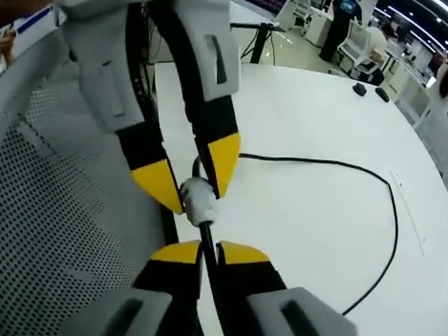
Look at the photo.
<question>How much more distant from the viewpoint is the surface at <376, 207> than the surface at <143, 117>? Give it in m. Just the number.</question>
<answer>0.259</answer>
<question>Give the range difference of the surface at <245, 116> relative to the surface at <294, 181>. Give it in m. Just the number.</question>
<answer>0.064</answer>
<question>The surface at <272, 70> — depth? Give it in m. Just the number.</question>
<answer>0.556</answer>
<question>Work out how far the surface at <307, 30> is from the camera's viewpoint. Give it in m. Just the number.</question>
<answer>3.255</answer>
